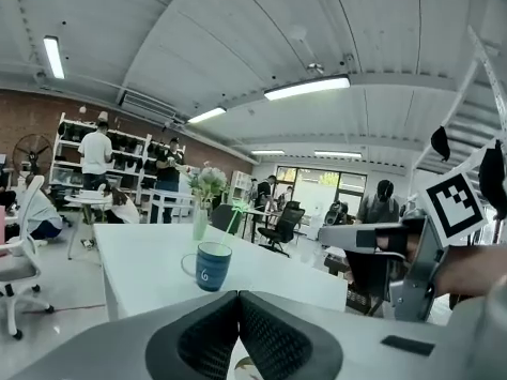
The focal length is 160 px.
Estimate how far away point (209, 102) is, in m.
3.829
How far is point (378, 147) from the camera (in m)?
3.557
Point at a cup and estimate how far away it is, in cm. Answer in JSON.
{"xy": [212, 264], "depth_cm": 37.2}
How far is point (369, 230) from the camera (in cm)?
16.5
